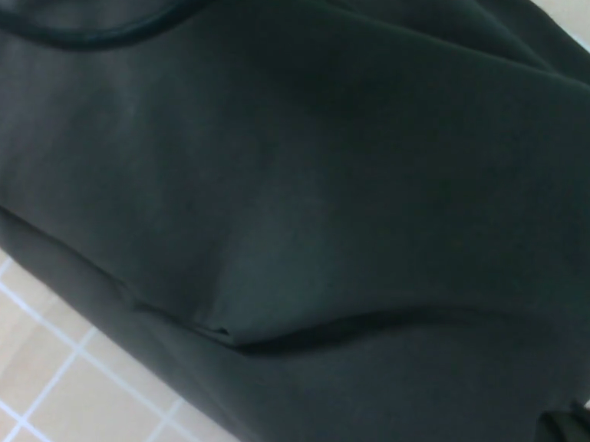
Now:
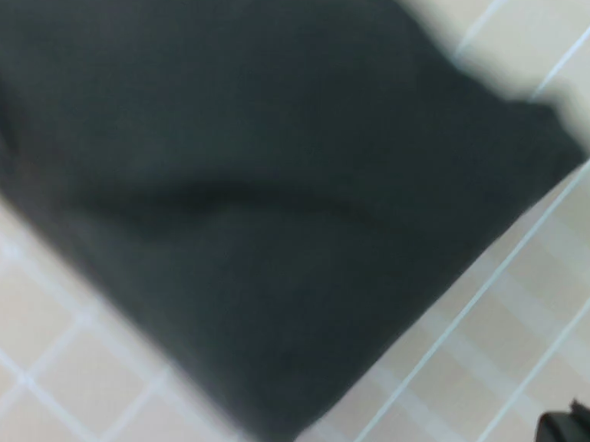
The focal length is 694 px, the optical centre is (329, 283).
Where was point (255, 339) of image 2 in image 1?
out of view
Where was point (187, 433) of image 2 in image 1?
out of view
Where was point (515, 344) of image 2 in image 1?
out of view
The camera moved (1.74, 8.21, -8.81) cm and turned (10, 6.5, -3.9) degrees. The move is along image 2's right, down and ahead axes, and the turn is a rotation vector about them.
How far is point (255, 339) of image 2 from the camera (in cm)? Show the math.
Same point in image 1: out of view, so can't triangulate
Depth by eye ≈ 33.4 cm
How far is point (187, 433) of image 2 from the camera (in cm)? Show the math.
Same point in image 1: out of view, so can't triangulate
Depth by eye ≈ 35.8 cm
